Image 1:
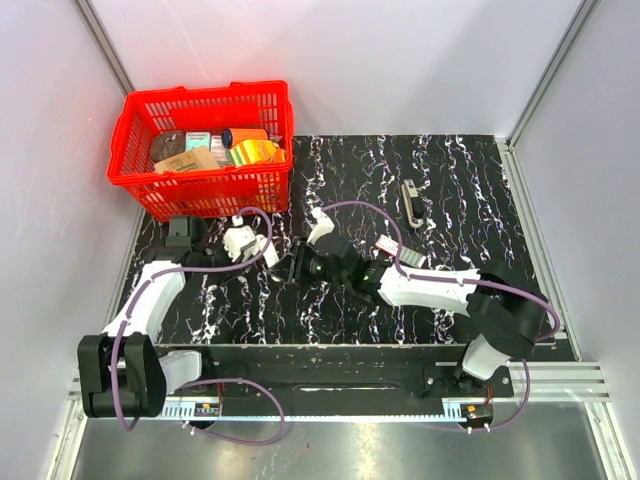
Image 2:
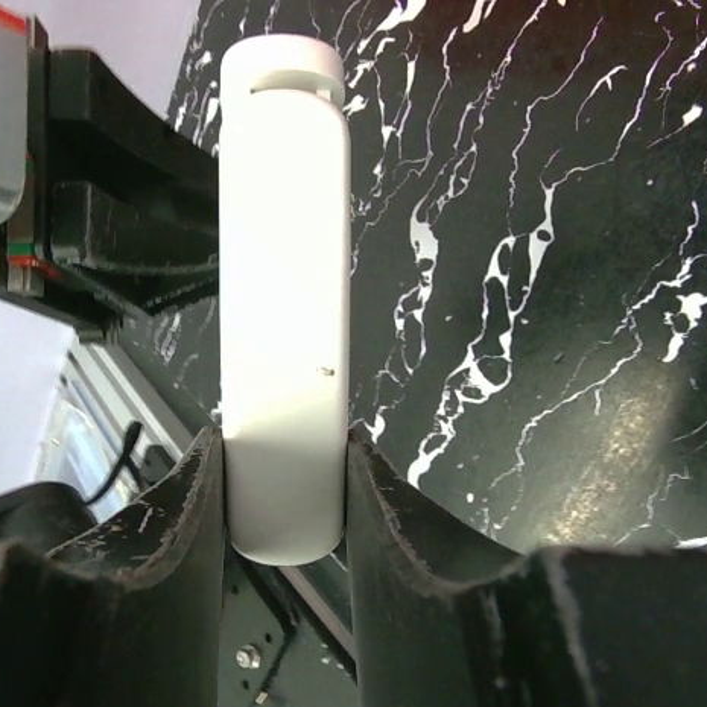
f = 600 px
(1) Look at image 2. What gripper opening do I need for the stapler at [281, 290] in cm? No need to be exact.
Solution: 3 cm
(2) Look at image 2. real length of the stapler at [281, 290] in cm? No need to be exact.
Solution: 11 cm
